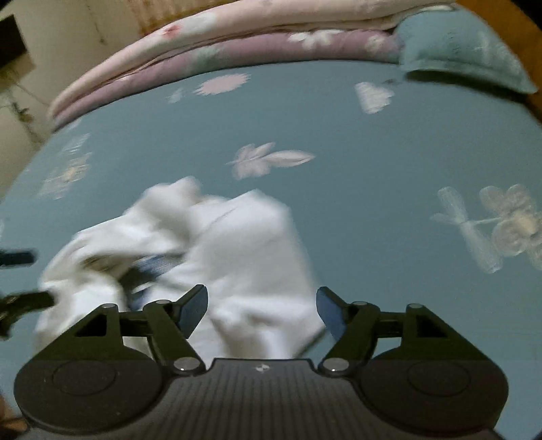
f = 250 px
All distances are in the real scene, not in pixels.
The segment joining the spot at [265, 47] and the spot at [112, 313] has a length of 797 mm.
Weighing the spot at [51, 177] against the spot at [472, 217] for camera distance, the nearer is the spot at [472, 217].
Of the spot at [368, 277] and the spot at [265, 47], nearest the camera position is the spot at [368, 277].
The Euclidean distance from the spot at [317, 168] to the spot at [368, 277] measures 178 mm.
